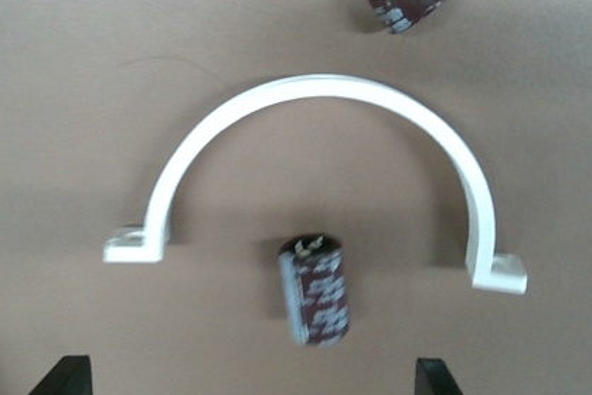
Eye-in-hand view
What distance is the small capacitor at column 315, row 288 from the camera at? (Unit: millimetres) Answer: Looks like 256mm.
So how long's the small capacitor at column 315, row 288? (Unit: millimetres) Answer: 52mm or so.
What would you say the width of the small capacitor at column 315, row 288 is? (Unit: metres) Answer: The small capacitor at column 315, row 288: about 0.030m.
